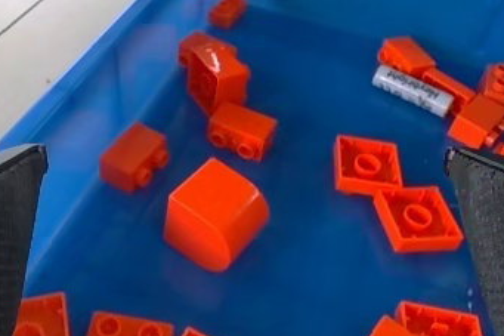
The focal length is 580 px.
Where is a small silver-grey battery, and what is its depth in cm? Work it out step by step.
Position in the image: (395, 82)
Opposite edges: (375, 72), (450, 108)
Size in pixels = √((450 − 375)² + (108 − 72)²) = 83 px
Actual size ≈ 4.5 cm
Depth = focal length × actual size ÷ size in pixels = 580 × 4.5 ÷ 83 = 31.4 cm
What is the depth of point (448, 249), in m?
0.255
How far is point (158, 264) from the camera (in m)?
0.243
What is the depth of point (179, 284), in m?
0.237
